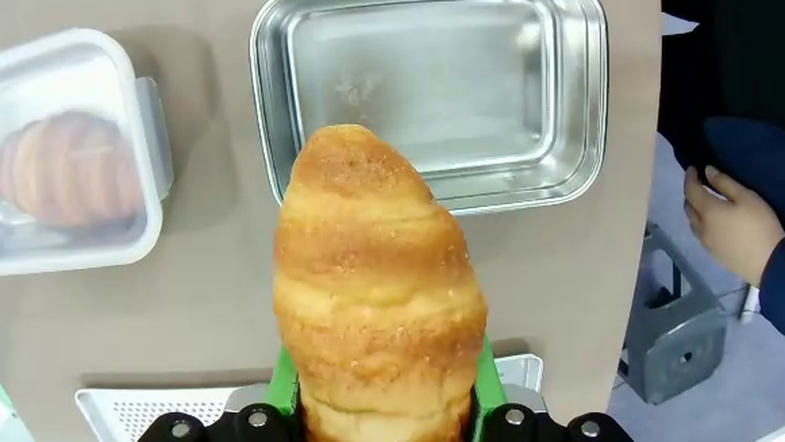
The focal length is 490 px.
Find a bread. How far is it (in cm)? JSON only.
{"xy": [378, 304], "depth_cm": 10.3}
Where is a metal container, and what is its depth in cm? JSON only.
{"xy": [474, 70], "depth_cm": 28.7}
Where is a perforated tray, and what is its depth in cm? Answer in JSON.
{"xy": [118, 415], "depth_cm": 37.7}
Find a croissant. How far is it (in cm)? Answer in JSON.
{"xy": [64, 169], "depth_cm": 25.0}
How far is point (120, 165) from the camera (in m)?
0.28
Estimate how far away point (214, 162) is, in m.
0.30
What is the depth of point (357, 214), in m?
0.10
